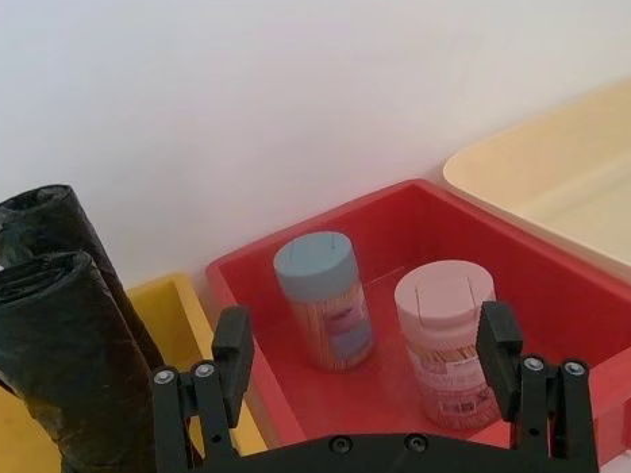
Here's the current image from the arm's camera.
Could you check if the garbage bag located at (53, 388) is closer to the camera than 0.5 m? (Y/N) Y
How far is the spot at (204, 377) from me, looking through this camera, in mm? It's 151 mm away.
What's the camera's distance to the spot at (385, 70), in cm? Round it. I'd say 39 cm.
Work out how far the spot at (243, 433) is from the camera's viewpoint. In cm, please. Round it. Estimated at 23 cm.
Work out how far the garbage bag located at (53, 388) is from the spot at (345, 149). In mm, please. Roughly 263 mm in a straight line.
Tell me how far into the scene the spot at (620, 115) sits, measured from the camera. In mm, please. I'd say 481 mm.
